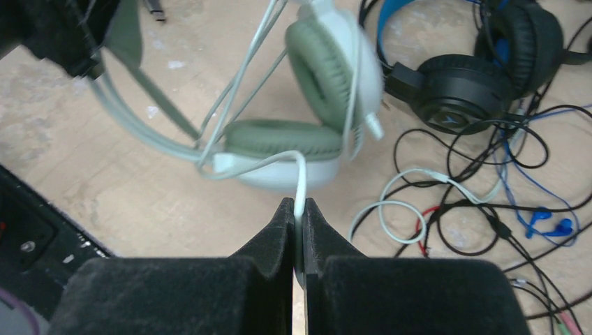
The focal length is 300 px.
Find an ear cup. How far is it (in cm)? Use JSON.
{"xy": [260, 139], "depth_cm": 22.1}
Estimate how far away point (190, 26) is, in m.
0.406
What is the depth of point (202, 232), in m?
0.395
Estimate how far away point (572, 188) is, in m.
0.381
